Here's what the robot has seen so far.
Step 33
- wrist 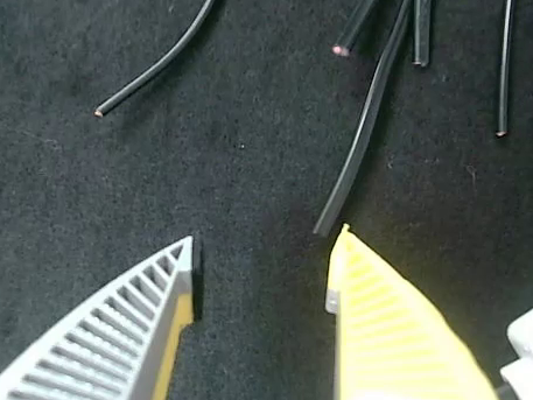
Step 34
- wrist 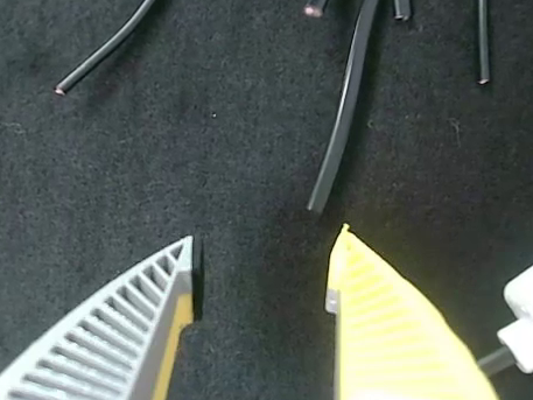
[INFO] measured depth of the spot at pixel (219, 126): 6 inches
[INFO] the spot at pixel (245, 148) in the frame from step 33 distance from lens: 7 inches
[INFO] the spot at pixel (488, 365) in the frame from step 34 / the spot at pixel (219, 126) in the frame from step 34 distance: 4 inches
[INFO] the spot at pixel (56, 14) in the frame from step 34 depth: 6 inches
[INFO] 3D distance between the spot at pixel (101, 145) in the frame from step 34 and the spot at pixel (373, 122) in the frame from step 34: 3 inches
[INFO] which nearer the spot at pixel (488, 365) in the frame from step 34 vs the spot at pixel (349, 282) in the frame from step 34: The spot at pixel (349, 282) in the frame from step 34
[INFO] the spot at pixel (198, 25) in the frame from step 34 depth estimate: 6 inches
